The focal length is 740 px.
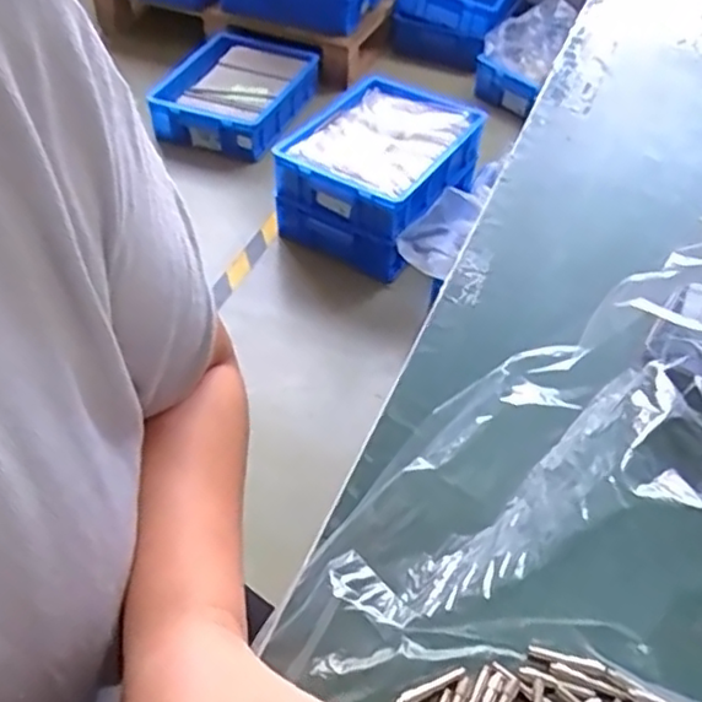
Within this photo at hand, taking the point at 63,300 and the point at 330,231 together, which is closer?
the point at 63,300

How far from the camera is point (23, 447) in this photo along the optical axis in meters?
0.219

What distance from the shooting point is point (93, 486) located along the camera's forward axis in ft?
0.820

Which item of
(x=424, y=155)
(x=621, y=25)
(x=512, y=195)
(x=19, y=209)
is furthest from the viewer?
(x=424, y=155)

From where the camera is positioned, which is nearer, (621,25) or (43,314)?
(43,314)

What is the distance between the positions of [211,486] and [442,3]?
229.3 cm

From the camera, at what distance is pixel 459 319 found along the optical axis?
16.85 inches

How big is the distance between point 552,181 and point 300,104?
175.0cm

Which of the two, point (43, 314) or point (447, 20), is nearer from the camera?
point (43, 314)

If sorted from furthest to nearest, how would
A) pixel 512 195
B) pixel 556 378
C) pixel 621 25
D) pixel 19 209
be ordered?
pixel 621 25 → pixel 512 195 → pixel 556 378 → pixel 19 209

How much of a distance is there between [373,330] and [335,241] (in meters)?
0.218

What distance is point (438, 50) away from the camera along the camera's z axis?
2.322 m

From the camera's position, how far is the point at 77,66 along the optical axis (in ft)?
0.747

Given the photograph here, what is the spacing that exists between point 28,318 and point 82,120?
6.4 centimetres

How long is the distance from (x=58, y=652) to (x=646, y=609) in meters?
0.204

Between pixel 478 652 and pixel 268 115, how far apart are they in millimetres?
1805

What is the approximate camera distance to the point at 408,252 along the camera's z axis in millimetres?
1489

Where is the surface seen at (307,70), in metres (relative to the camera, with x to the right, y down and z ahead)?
(-0.123, -0.790, 2.090)

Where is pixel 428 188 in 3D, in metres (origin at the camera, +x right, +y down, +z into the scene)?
(0.169, -0.352, 1.606)

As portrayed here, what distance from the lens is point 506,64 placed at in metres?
2.153

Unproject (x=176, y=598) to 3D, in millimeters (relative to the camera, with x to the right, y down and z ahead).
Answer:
(-61, 86, 259)

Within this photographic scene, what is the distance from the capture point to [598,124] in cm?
59.7

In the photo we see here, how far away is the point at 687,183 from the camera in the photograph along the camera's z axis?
533mm
